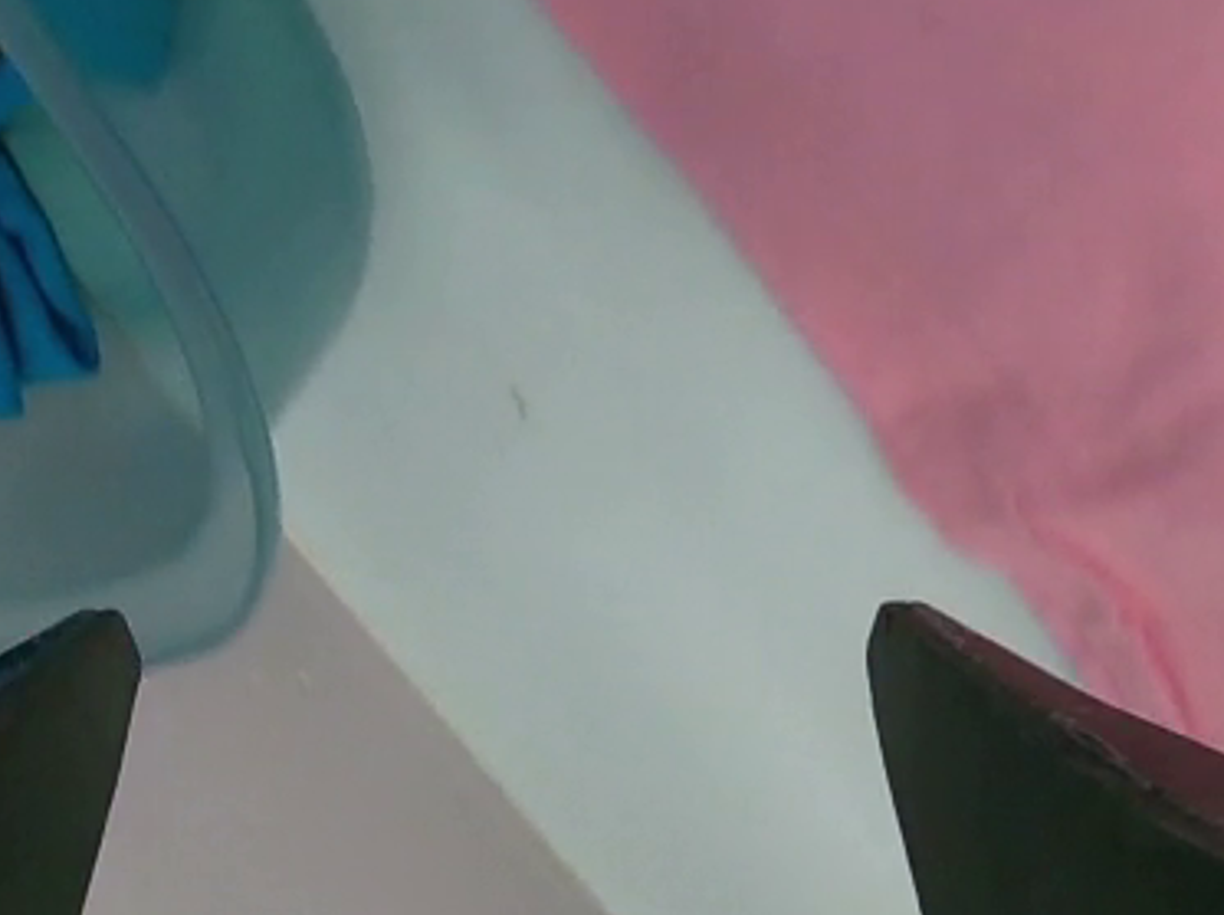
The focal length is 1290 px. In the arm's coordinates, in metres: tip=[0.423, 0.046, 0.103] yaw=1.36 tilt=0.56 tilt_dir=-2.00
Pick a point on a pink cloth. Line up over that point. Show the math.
Pink cloth: pixel (1084, 31)
Going straight down, the gripper lands at: (790, 260)
Gap right in the image ≈ 0.033 m
Gap up in the image ≈ 0.046 m
Image right, in the arm's axes = (cos(yaw), sin(yaw)) = (cos(1.36), sin(1.36)) = (0.209, 0.978)
Image up, in the arm's axes = (-sin(yaw), cos(yaw)) = (-0.978, 0.209)
Move = gap right * image right + gap up * image up = 0.033 * (0.209, 0.978) + 0.046 * (-0.978, 0.209) = (-0.038, 0.042) m
New position = tip + move = (0.423, 0.046) + (-0.038, 0.042) = (0.385, 0.088) m
Length of the move = sqrt((-0.038)^2 + 0.042^2) = 0.057 m
Lined up to begin with (within 0.02 m)? 0.057 >= 0.02, so no
